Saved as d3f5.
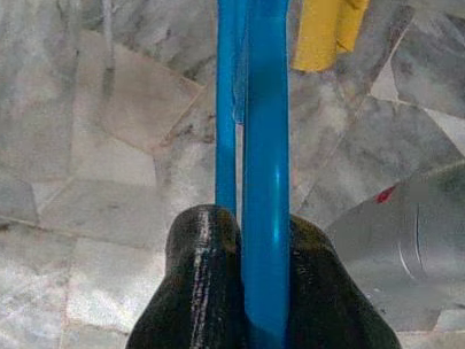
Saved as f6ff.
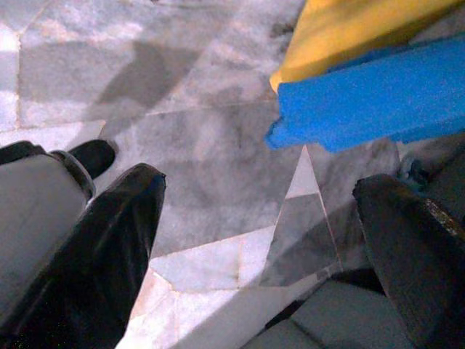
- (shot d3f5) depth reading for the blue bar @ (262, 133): 7.2 cm
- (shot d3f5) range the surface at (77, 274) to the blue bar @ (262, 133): 79.5 cm
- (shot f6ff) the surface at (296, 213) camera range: 76.0 cm
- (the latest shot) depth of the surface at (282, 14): 68.6 cm
